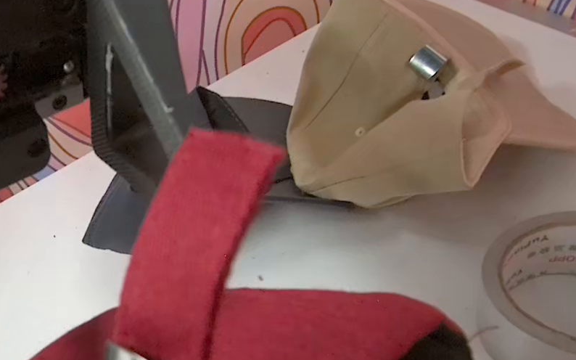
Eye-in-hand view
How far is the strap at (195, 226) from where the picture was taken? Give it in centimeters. It's about 7.8 cm away.
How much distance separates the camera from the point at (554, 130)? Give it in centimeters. 44.6 cm, roughly.
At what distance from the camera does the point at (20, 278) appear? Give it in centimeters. 48.0 cm.
